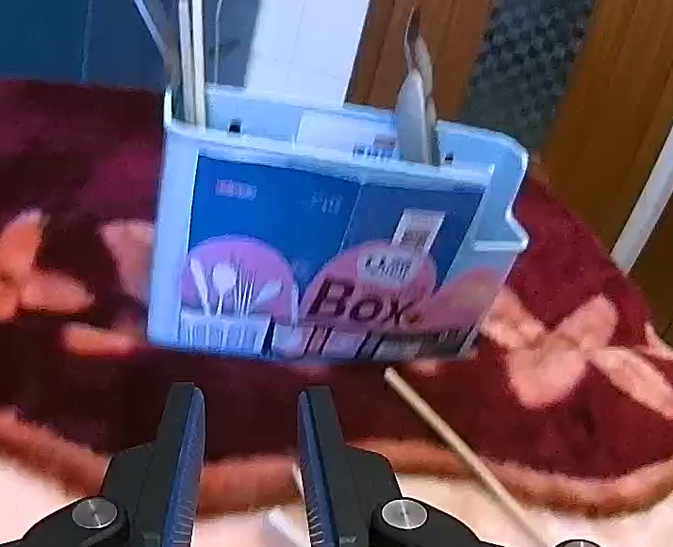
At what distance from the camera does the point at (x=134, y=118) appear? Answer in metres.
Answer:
0.464 m from the camera.
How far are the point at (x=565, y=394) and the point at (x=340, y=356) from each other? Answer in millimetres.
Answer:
Around 140 mm.
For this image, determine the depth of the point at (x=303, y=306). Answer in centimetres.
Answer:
About 26.9 cm.
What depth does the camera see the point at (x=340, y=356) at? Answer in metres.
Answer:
Its depth is about 0.302 m.
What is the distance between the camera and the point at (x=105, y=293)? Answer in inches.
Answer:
12.0 in, roughly.
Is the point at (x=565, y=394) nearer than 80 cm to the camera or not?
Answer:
Yep
